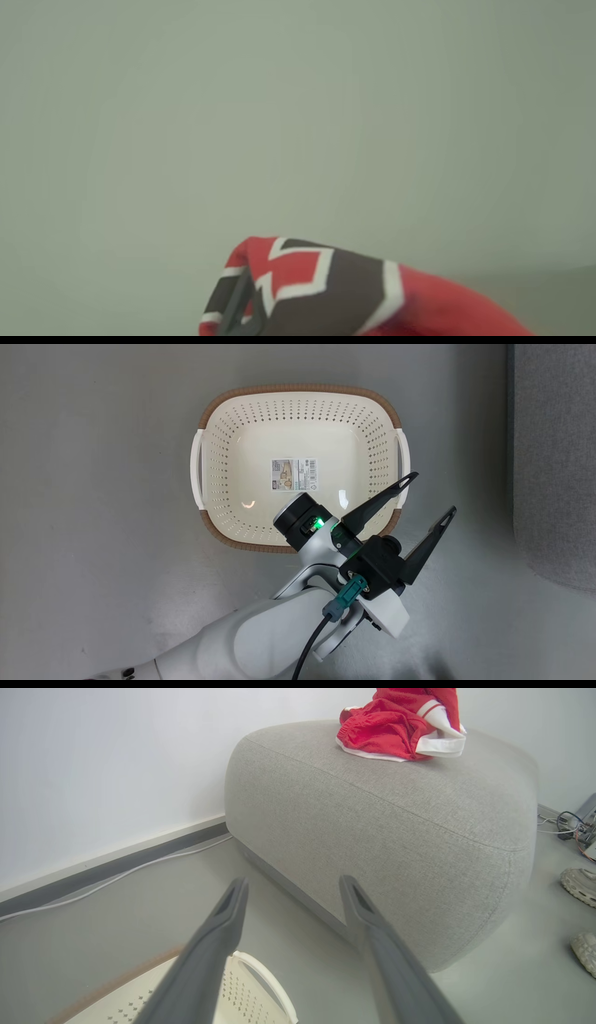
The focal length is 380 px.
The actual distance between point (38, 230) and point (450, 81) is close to 53.6 cm.
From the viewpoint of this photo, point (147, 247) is 44.0 cm away.
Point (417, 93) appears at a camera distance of 53.8 cm.
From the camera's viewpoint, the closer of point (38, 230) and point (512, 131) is point (38, 230).
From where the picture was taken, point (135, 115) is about 39.5 cm away.
